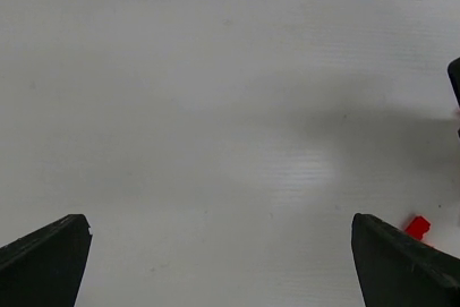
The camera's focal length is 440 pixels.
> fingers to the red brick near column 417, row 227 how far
The gap is 8.5 inches.
